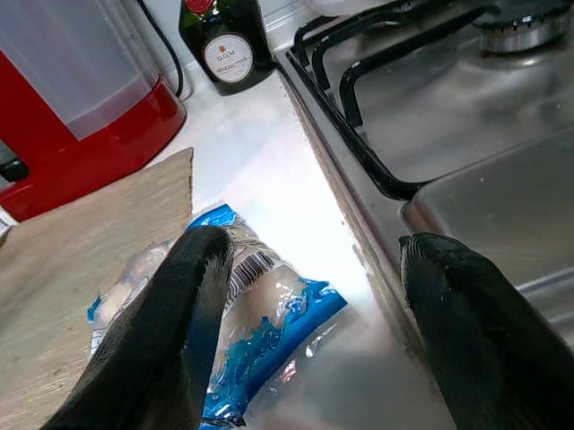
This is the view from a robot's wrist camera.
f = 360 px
From the lens, pixel (370,298) is about 13.9 centimetres away.
Of pixel (450,269) and pixel (66,325), the more distant from the viewpoint is pixel (66,325).
The camera sees pixel (523,245) at a depth of 11.5 centimetres.
From where the picture was taken, pixel (213,395) is about 12.0 centimetres away.
Between pixel (247,406) and pixel (164,61), the greater distance from the camera belongs to pixel (164,61).
The Euclidean distance from pixel (523,245) to pixel (247,406) measures 10.7 centimetres.
